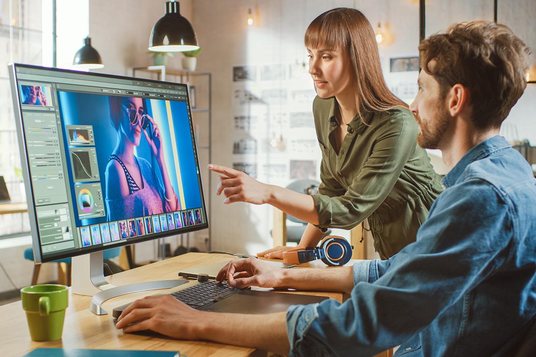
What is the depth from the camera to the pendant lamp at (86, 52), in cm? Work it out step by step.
Edge pixels: (88, 36), (88, 69)
Physical size across the view ≈ 26.5 cm
Size in the image = 69 - 36 = 33 px
Focal length ≈ 520 px
Distance = focal length × physical size / size in the image = 520 × 26.5 / 33 = 417.6 cm
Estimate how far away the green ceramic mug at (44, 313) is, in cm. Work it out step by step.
Edge pixels: (44, 284), (44, 341)
Physical size across the view ≈ 10.2 cm
Size in the image = 341 - 284 = 57 px
Distance = focal length × physical size / size in the image = 520 × 10.2 / 57 = 93.1 cm
